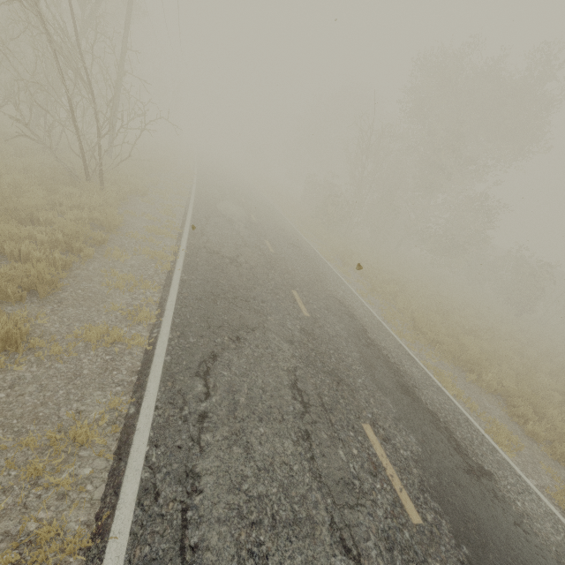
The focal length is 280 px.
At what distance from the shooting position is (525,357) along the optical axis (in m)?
14.2

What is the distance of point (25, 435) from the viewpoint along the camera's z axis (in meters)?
3.21

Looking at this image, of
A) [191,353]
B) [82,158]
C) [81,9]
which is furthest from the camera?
[81,9]

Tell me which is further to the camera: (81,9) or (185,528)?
(81,9)

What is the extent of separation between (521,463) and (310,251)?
11.6 m

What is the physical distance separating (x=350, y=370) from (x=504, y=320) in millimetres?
18362

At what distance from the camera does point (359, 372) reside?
6.55m

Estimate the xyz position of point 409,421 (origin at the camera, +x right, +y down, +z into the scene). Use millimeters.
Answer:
(2538, 2786, 5660)

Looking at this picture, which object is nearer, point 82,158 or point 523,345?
point 82,158

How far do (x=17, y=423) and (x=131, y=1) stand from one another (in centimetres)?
1952

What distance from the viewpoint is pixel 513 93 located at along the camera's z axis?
65.1 feet

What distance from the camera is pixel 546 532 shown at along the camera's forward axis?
15.1ft

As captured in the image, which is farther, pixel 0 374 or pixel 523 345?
pixel 523 345

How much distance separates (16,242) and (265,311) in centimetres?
560

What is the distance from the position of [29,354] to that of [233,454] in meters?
3.28

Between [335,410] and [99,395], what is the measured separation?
3761 millimetres

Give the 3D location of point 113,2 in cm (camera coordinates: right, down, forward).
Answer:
(-1274, -2111, 2128)

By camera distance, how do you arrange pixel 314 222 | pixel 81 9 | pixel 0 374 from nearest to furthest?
pixel 0 374 → pixel 81 9 → pixel 314 222

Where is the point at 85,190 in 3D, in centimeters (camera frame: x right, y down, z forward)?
(-680, -318, 973)

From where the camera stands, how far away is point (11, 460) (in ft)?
9.75

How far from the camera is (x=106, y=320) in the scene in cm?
529

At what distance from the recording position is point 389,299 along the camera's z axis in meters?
13.6

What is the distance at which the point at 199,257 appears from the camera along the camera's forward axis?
904 cm
